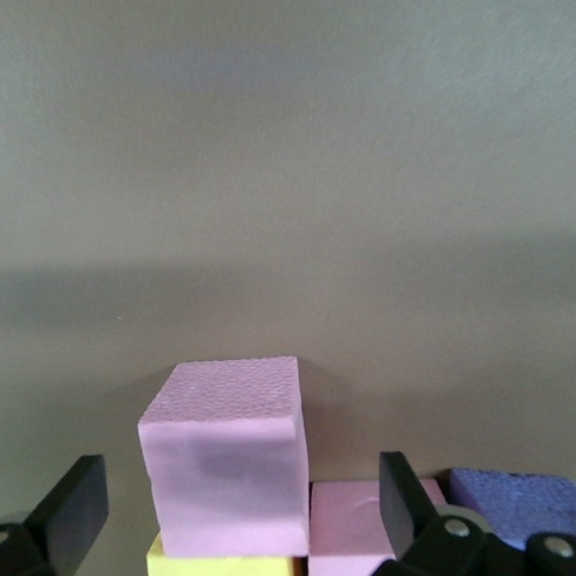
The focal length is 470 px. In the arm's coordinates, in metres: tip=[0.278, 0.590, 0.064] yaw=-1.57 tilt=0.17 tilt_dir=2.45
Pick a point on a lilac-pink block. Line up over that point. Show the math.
Lilac-pink block: pixel (222, 426)
Spot straight below the gripper: (247, 449)
Offset right in the image ≈ -0.009 m
Offset up in the image ≈ 0.009 m
Image right, in the arm's axes = (cos(yaw), sin(yaw)) = (cos(-1.57), sin(-1.57)) = (0.001, -1.000)
Image up, in the arm's axes = (-sin(yaw), cos(yaw)) = (1.000, 0.001)
Move = offset right * image right + offset up * image up = -0.009 * (0.001, -1.000) + 0.009 * (1.000, 0.001) = (0.009, 0.009) m
Target = tip + move = (0.278, 0.590) + (0.009, 0.009) = (0.287, 0.599) m
Distance to move = sqrt(0.009^2 + 0.009^2) = 0.013 m
Lined up before moving (within 0.02 m)? 0.013 < 0.02, so yes
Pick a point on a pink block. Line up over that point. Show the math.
Pink block: pixel (348, 537)
Spot straight below the gripper: (247, 449)
Offset right in the image ≈ 0.040 m
Offset up in the image ≈ -0.051 m
Image right, in the arm's axes = (cos(yaw), sin(yaw)) = (cos(-1.57), sin(-1.57)) = (0.001, -1.000)
Image up, in the arm's axes = (-sin(yaw), cos(yaw)) = (1.000, 0.001)
Move = offset right * image right + offset up * image up = 0.040 * (0.001, -1.000) + (-0.051) * (1.000, 0.001) = (-0.051, -0.040) m
Target = tip + move = (0.278, 0.590) + (-0.051, -0.040) = (0.227, 0.550) m
Distance to move = sqrt((-0.051)^2 + (-0.040)^2) = 0.065 m
Lined up before moving (within 0.02 m)? 0.065 >= 0.02, so no
